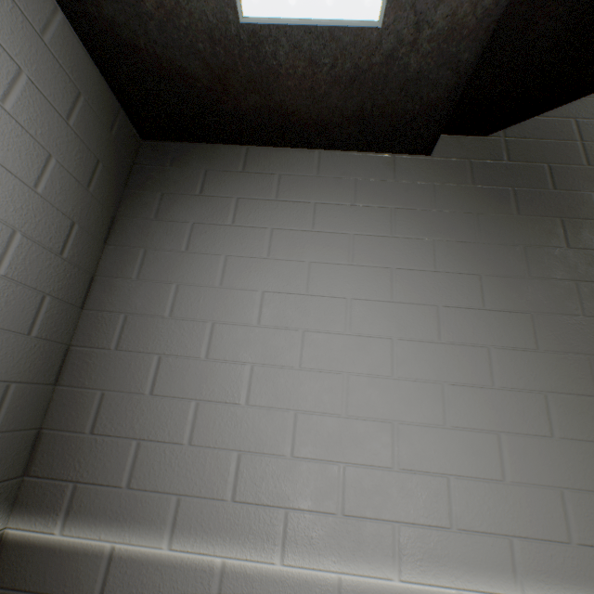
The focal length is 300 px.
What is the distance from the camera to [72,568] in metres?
1.04

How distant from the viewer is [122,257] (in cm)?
144

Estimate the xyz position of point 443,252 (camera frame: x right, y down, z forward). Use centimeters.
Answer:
(69, -21, 140)

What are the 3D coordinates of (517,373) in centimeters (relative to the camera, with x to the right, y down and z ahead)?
(90, 31, 121)

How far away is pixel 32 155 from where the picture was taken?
1.06 m

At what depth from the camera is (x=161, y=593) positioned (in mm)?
1007

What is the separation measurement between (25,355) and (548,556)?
1.98 metres

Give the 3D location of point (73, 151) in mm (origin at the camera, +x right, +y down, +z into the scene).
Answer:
(-928, -604, 1235)

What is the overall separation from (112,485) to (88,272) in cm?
90

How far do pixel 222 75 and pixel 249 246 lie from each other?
74 centimetres

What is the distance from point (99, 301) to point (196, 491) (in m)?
0.92

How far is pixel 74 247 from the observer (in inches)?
50.4

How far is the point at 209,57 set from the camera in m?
1.23

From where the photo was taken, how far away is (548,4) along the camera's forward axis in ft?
3.58

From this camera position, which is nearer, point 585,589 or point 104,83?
point 585,589

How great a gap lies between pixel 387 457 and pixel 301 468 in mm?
329

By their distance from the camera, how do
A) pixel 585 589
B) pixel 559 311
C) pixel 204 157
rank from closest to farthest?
pixel 585 589
pixel 559 311
pixel 204 157

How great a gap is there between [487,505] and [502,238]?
3.71 ft

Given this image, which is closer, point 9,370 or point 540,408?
point 9,370

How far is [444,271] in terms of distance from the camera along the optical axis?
1372 mm

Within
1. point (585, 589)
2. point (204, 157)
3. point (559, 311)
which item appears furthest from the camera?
point (204, 157)

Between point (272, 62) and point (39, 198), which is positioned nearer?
point (39, 198)

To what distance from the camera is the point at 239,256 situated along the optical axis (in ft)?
4.67
